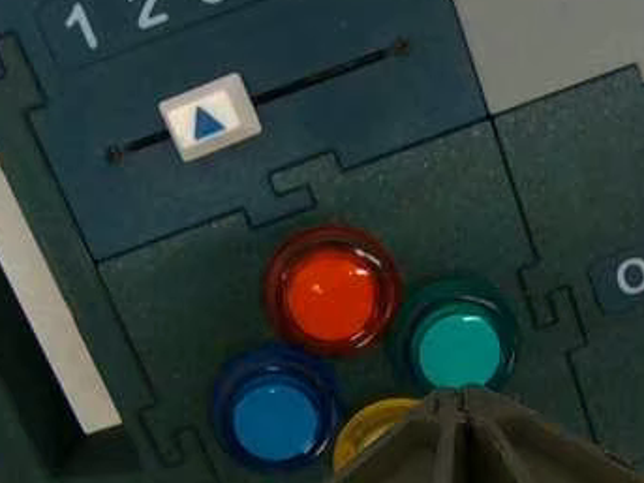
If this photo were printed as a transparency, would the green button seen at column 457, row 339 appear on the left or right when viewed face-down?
left
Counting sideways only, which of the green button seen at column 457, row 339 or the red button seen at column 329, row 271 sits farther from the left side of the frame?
the green button
